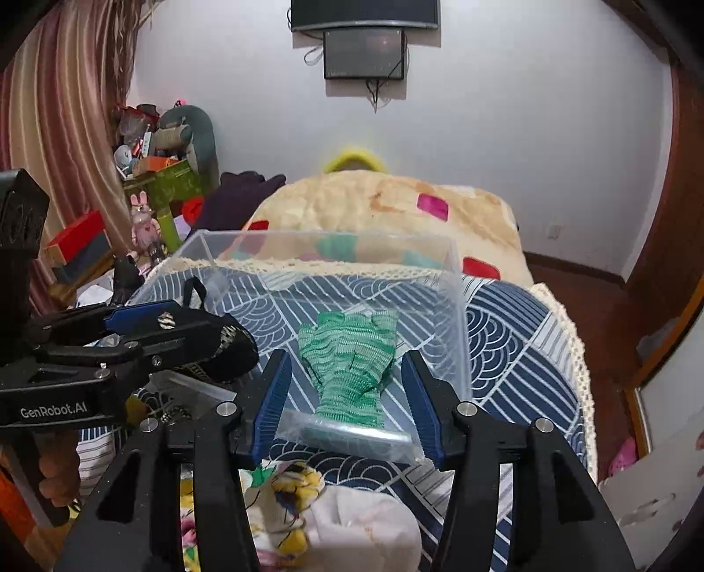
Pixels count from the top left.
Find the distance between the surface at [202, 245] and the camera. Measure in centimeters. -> 26.3
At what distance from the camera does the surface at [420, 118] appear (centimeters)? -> 113.8
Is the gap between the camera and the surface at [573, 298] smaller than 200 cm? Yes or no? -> yes
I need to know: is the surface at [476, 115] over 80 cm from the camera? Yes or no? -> yes
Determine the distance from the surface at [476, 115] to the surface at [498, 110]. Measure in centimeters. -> 13.3
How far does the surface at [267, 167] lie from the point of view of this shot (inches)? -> 58.5
